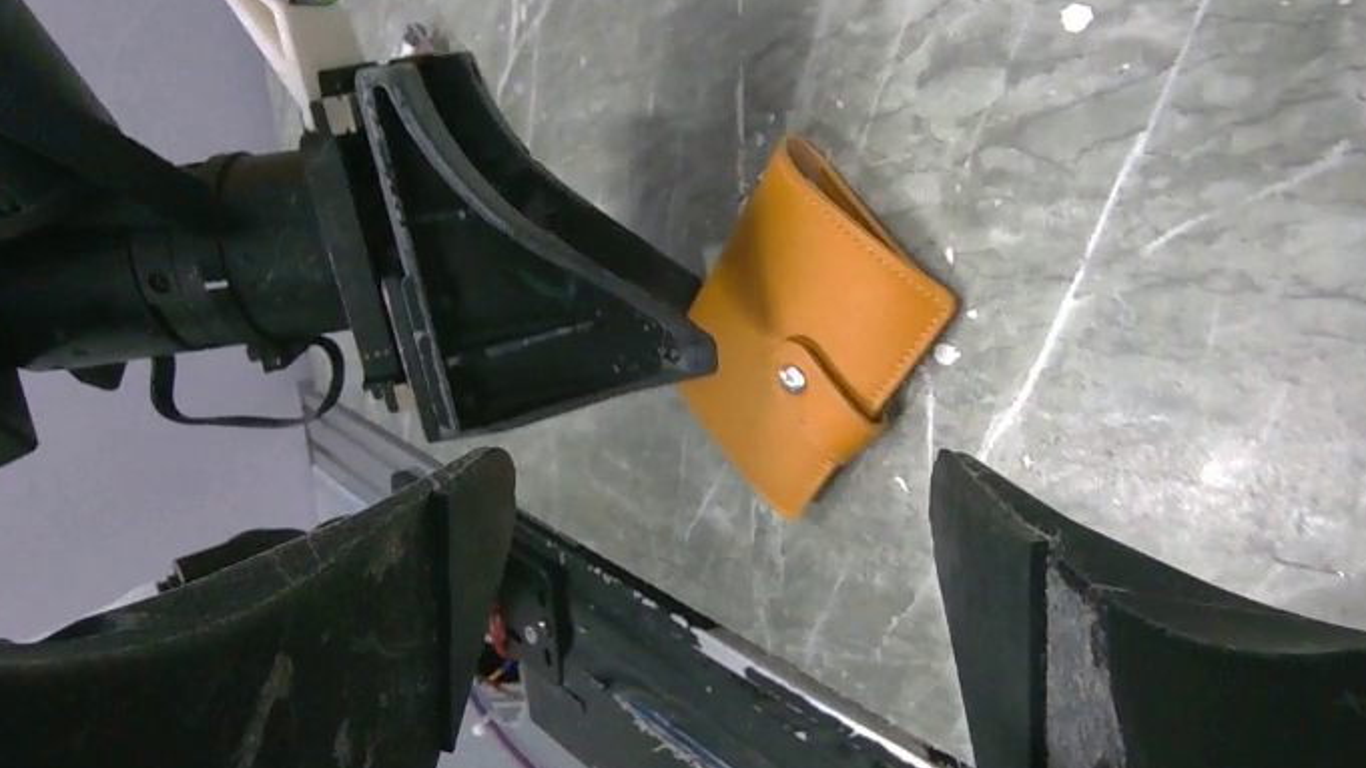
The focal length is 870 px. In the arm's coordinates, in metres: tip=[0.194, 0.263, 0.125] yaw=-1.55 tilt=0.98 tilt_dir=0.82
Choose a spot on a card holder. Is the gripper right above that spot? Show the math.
Card holder: at (823, 313)
Where the gripper would land: (1063, 354)
Error right in the picture: about -0.070 m
Error up in the picture: about 0.002 m
Picture right, in the arm's axes = (cos(yaw), sin(yaw)) = (cos(-1.55), sin(-1.55)) = (0.021, -1.000)
Picture up, in the arm's axes = (-sin(yaw), cos(yaw)) = (1.000, 0.021)
Move = error right * picture right + error up * picture up = -0.070 * (0.021, -1.000) + 0.002 * (1.000, 0.021) = (0.001, 0.070) m
Target = tip + move = (0.194, 0.263) + (0.001, 0.070) = (0.195, 0.333) m
Distance to move = sqrt(0.001^2 + 0.070^2) = 0.070 m
Lined up (within 0.02 m)? 0.070 >= 0.02, so no
